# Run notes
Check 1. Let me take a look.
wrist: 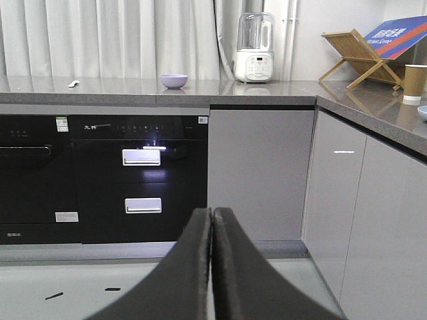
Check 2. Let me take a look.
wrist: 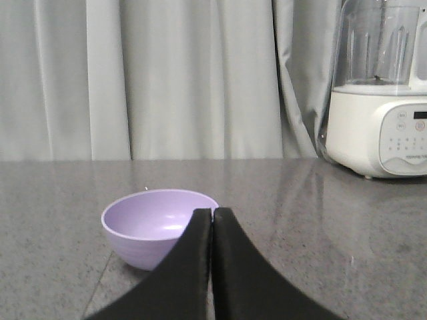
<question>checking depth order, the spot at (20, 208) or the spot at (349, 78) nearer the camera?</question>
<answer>spot at (20, 208)</answer>
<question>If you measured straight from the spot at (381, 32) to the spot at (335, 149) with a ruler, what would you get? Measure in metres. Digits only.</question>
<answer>0.27</answer>
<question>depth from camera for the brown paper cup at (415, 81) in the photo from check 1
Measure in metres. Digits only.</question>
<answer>1.13</answer>
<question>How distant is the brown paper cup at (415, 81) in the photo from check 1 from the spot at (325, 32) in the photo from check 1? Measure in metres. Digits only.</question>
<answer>0.81</answer>
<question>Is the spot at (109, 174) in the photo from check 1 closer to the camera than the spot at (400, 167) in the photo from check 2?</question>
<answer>no</answer>
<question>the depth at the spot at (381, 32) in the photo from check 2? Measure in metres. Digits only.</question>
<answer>0.72</answer>
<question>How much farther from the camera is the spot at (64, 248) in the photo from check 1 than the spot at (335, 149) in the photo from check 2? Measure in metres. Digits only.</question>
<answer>0.84</answer>
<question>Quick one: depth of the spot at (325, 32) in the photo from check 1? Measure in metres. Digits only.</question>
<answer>1.83</answer>
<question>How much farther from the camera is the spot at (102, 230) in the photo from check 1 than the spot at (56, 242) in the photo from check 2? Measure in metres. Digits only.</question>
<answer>1.11</answer>
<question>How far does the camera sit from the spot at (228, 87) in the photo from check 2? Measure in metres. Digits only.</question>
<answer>0.82</answer>
